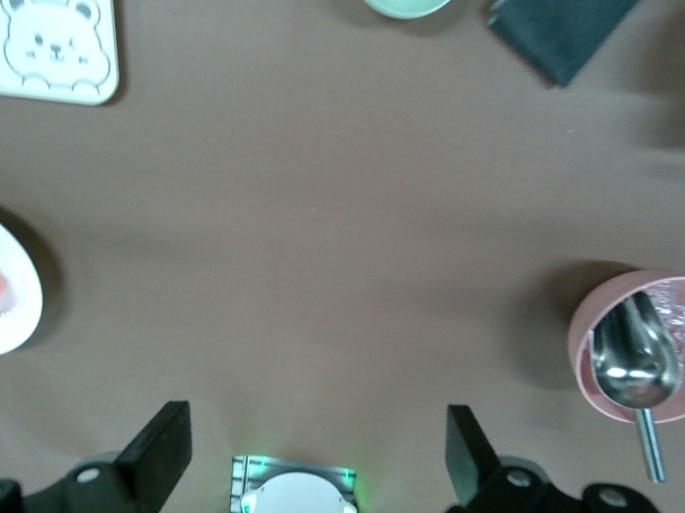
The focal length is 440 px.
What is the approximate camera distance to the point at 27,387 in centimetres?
65.2

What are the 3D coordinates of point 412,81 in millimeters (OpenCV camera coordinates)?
(79, -195, 482)

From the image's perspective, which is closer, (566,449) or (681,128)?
(681,128)

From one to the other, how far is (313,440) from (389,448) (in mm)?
116

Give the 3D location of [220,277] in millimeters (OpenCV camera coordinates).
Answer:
(-160, 27, 576)

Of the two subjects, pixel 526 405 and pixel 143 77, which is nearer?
pixel 143 77

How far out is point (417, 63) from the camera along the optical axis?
0.476m

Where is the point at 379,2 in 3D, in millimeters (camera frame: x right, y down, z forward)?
(36, -252, 428)

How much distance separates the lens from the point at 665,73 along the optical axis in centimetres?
46.9

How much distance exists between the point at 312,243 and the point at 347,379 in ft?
0.689

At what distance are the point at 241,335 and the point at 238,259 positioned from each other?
114mm

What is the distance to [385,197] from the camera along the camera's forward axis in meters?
0.530

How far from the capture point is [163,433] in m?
0.130

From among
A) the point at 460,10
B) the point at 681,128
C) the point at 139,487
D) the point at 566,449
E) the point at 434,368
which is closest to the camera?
the point at 139,487

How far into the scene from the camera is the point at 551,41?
0.445 meters

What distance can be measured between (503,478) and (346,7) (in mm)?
479

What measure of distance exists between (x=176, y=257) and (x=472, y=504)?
0.536 m

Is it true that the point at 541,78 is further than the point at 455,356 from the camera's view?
No

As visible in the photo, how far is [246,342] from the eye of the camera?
1.999 feet

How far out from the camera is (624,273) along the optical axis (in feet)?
1.809

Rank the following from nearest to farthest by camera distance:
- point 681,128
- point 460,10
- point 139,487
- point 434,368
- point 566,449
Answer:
point 139,487 < point 460,10 < point 681,128 < point 434,368 < point 566,449

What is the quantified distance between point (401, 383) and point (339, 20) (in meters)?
0.471

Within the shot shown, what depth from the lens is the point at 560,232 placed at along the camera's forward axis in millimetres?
536
